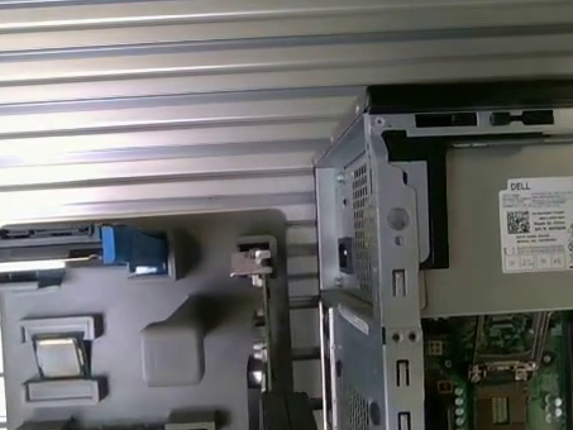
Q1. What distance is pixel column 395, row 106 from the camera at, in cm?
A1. 22.0

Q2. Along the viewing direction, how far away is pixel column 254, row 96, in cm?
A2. 38.4

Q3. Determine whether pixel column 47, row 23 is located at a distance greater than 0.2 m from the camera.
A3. Yes

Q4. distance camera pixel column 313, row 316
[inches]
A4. 14.8

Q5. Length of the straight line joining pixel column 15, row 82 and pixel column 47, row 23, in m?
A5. 0.051

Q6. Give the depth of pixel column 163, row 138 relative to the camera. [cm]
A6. 37.6

